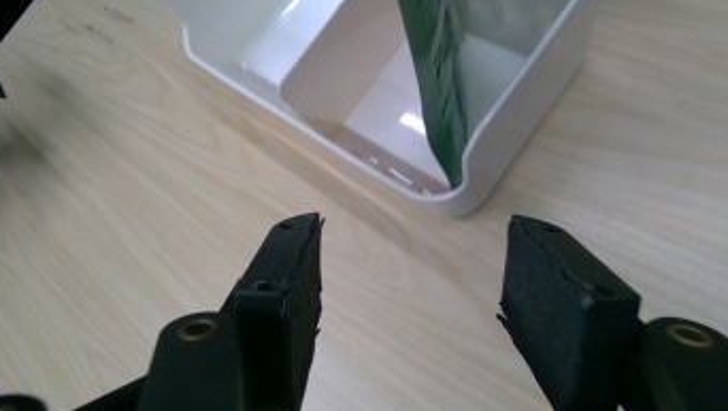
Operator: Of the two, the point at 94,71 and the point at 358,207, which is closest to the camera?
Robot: the point at 358,207
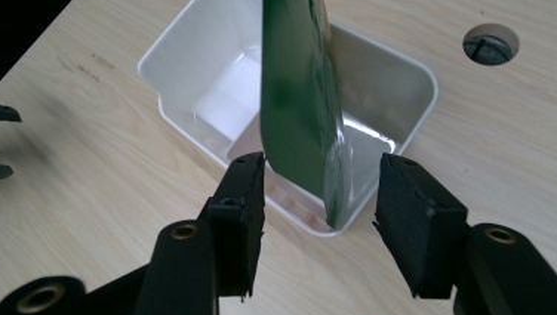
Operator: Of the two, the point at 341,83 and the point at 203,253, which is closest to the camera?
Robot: the point at 203,253
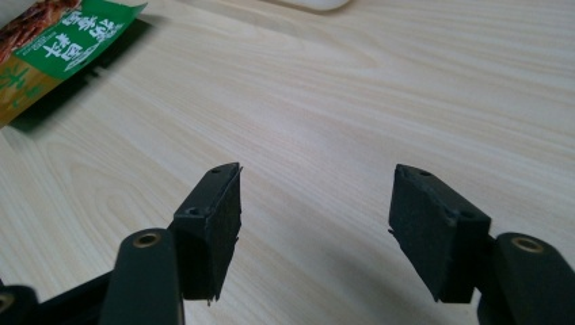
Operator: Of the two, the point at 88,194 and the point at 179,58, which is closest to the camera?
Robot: the point at 88,194
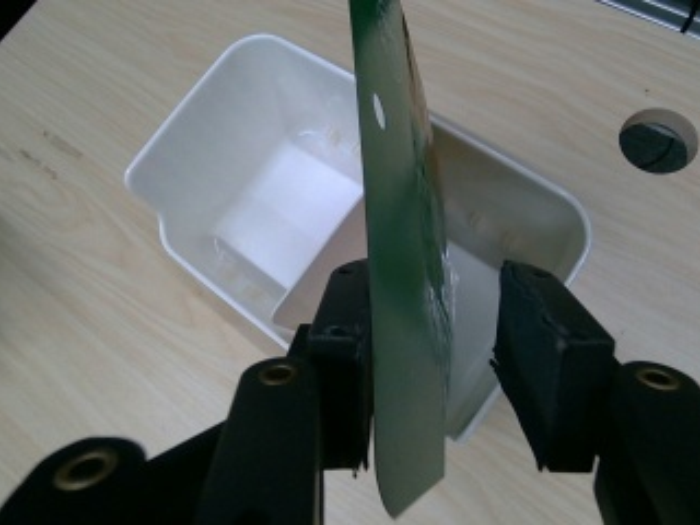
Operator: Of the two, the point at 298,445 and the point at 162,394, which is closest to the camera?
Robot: the point at 298,445
